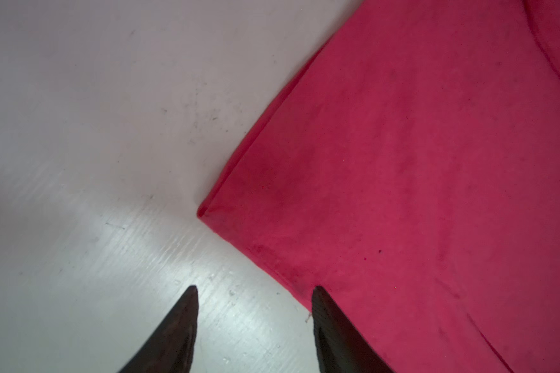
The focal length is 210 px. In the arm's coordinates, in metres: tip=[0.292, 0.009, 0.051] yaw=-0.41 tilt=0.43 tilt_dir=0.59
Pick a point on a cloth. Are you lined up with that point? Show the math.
Cloth: pixel (386, 191)
Where the gripper would land: (236, 257)
Gap right in the picture ≈ 0.106 m
Gap up in the picture ≈ 0.035 m
Picture right, in the arm's axes = (cos(yaw), sin(yaw)) = (cos(-0.41), sin(-0.41)) = (0.917, -0.399)
Picture up, in the arm's axes = (-sin(yaw), cos(yaw)) = (0.399, 0.917)
Move = gap right × picture right + gap up × picture up = 0.106 × (0.917, -0.399) + 0.035 × (0.399, 0.917) = (0.111, -0.010) m
Goal = tip + move = (0.292, 0.009) + (0.111, -0.010) = (0.403, -0.001) m
Length of the move = √(0.111² + (-0.010)²) = 0.111 m
Lined up (within 0.02 m)? 0.111 ≥ 0.02, so no
